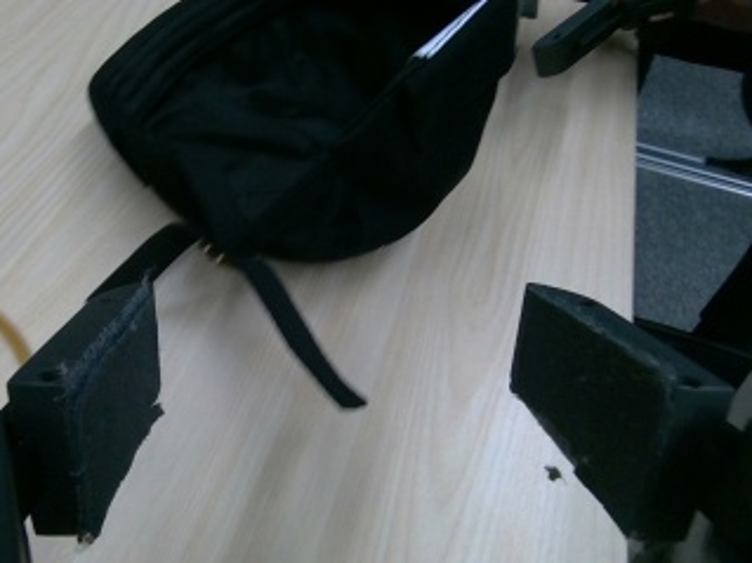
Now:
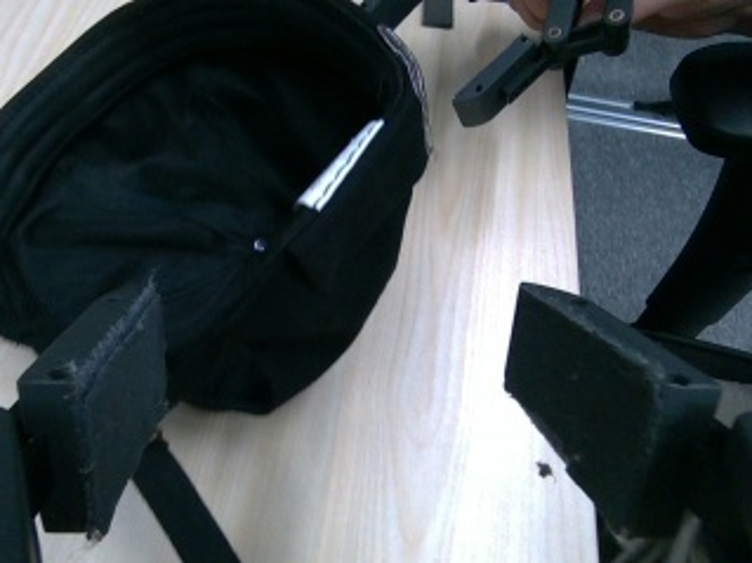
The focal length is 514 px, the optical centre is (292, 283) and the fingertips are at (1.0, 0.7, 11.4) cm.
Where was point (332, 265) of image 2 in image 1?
[430, 117]
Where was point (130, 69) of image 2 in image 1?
[259, 3]
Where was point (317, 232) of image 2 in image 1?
[421, 81]
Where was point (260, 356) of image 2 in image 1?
[357, 191]
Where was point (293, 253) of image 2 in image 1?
[407, 86]
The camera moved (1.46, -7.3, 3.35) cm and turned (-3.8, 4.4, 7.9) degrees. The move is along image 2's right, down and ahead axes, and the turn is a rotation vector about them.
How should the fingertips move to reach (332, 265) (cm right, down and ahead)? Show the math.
Match in image 1: (430, 117)
Lens distortion: small
With the camera's turn undone = (430, 117) rotated by (3.8, -4.4, -7.9) degrees = (365, 67)
Parallax in y = 67 - 265 = -198 px
Pixels from centre = 67 - 283 = -216 px
Depth = (focal length × move down - pixels from centre × move ahead) / parallax = (514 × (-7.3) - (-216) × 3.35) / (-198) = (-3752.2 - (-723.6)) / (-198) = -3028.6 / (-198) = 15.3 cm
Right of the camera = (x - centre x) × depth / focal length = (332 - 292) × 15.3 / 514 = 1.2 cm
Down from the camera = (y - centre y) × depth / focal length = (265 - 283) × 15.3 / 514 = -0.5 cm
From the fingertips = (right, down, depth) - fingertips = (1.2, -0.5, 15.3) - (1.0, 0.7, 11.4) = (0.2, -1.2, 3.9) cm
Is that point where the fingertips would close? no
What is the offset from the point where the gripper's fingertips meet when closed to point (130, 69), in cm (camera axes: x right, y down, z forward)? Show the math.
Match in image 1: (259, 3)
Lens distortion: small
With the camera's turn undone = (259, 3) rotated by (3.8, -4.4, -7.9) degrees = (174, -36)
Parallax in y = -36 - 69 = -105 px
Pixels from centre = -36 - 283 = -319 px
Depth = (focal length × move down - pixels from centre × move ahead) / parallax = (514 × (-7.3) - (-319) × 3.35) / (-105) = (-3752.2 - (-1068.65)) / (-105) = -2683.55 / (-105) = 25.6 cm
Right of the camera = (x - centre x) × depth / focal length = (130 - 292) × 25.6 / 514 = -8.1 cm
Down from the camera = (y - centre y) × depth / focal length = (69 - 283) × 25.6 / 514 = -10.7 cm
From the fingertips = (right, down, depth) - fingertips = (-8.1, -10.7, 25.6) - (1.0, 0.7, 11.4) = (-9.1, -11.4, 14.2) cm
Is that point where the fingertips would close? no
